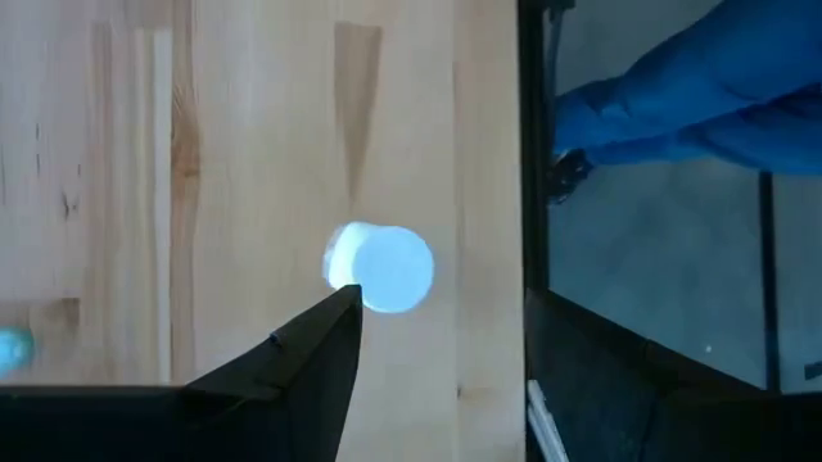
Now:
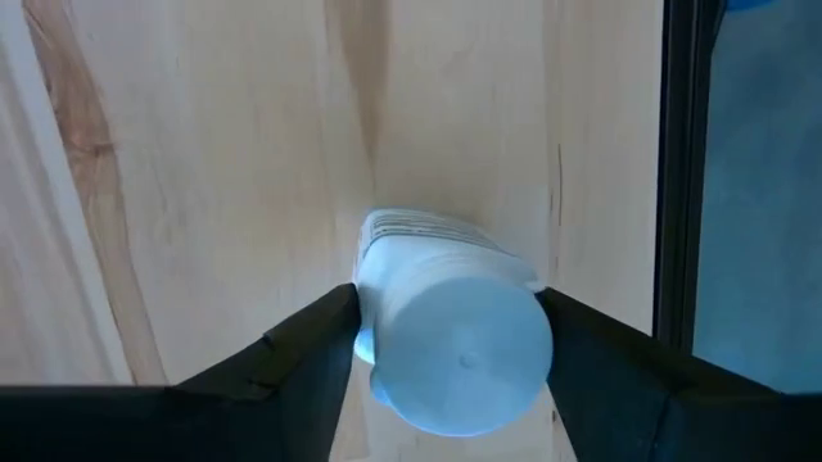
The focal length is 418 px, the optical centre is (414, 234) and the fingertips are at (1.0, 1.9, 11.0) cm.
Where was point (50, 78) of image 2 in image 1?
[174, 130]
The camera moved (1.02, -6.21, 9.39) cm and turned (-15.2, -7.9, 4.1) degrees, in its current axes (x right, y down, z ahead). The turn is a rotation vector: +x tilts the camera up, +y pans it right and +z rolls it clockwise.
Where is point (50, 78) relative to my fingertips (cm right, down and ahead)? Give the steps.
Same point in image 1: (174, 130)
Lens distortion: small
Corrected for the turn = (174, 130) rotated by (15.2, 7.9, -4.1) degrees = (216, 30)
Shift in x = 216 - 50 = 166 px
Pixels from centre = 216 - 414 = -198 px
Depth = (focal length * move right - pixels from centre * move ahead) / shift = (418 * 1.02 - (-198) * 9.39) / 166 = (426.36 - (-1859.22)) / 166 = 2285.58 / 166 = 13.8 cm
Right of the camera: about -12.2 cm
Down from the camera: about -5.2 cm
Offset = (right, down, depth) - fingertips = (-12.2, -5.2, 13.8) - (1.0, 1.9, 11.0) = (-13.2, -7.1, 2.8) cm
Between the fingers? no
